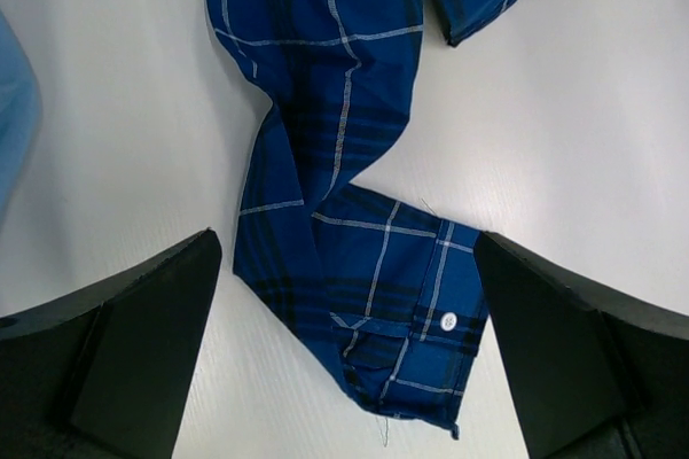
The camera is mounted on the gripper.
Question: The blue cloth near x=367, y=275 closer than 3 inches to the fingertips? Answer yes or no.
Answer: No.

